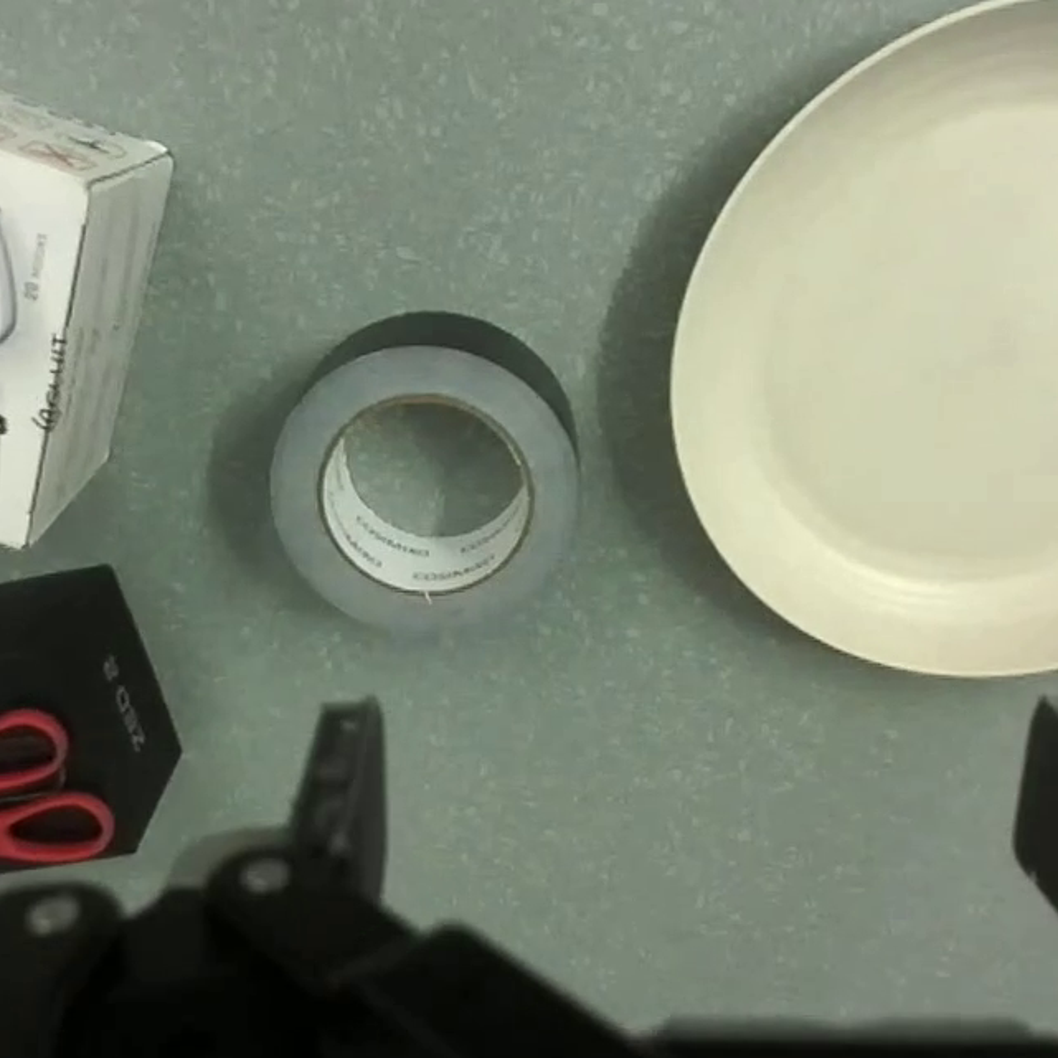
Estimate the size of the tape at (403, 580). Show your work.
True size: about 12.2 cm
Edges: (425, 314), (425, 629)
Size in the image = 629 - 314 = 315 px
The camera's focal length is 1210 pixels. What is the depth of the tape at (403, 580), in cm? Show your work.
Distance from the camera = focal length * true size / size in the image = 1210 * 12.2 / 315 = 46.9 cm
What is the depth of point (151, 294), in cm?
47.9
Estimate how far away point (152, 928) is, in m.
0.115
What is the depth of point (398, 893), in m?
0.607
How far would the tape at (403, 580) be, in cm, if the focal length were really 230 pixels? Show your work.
Distance from the camera = focal length * true size / size in the image = 230 * 12.2 / 315 = 8.9 cm
